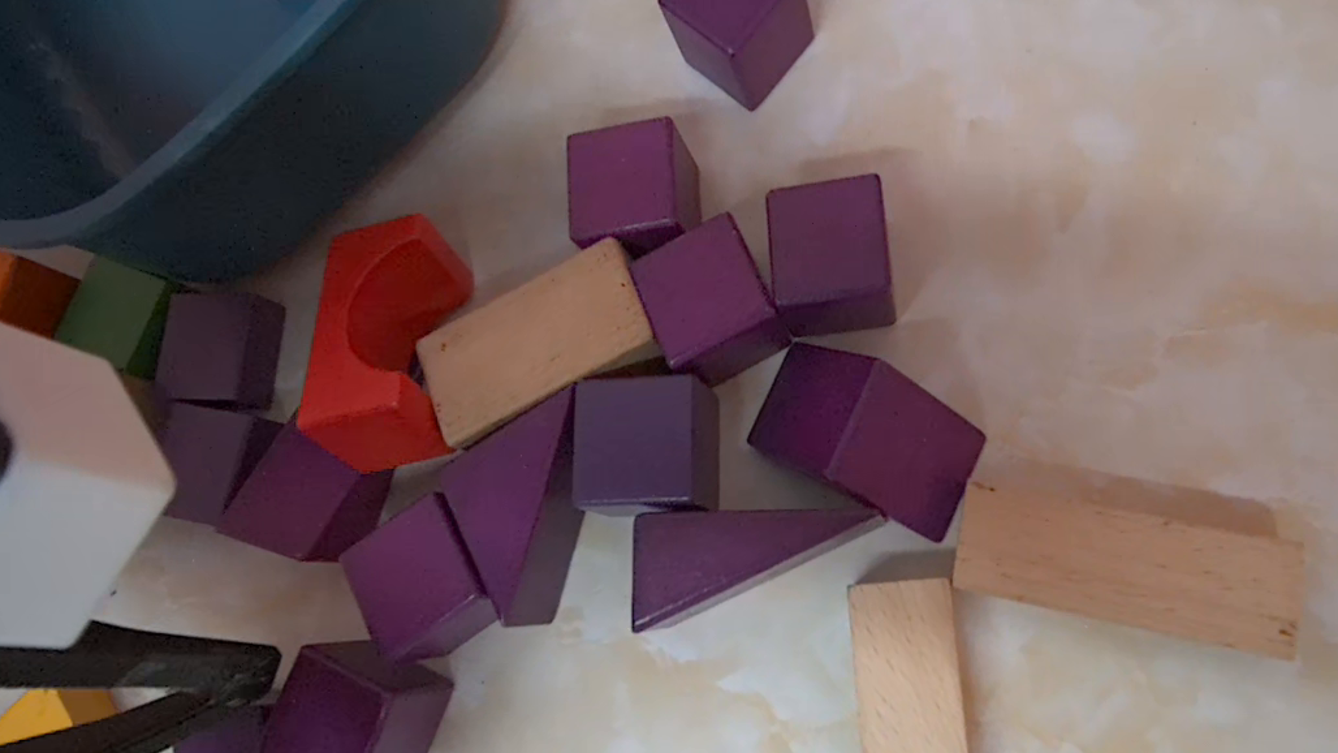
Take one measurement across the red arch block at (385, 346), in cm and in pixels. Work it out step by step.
Real size ≈ 6.4 cm
Edge pixels: (368, 470), (404, 217)
Size in the image = √((404 - 368)² + (470 - 217)²) = 256 px
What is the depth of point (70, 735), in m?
0.183
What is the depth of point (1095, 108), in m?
0.241
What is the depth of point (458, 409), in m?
0.223
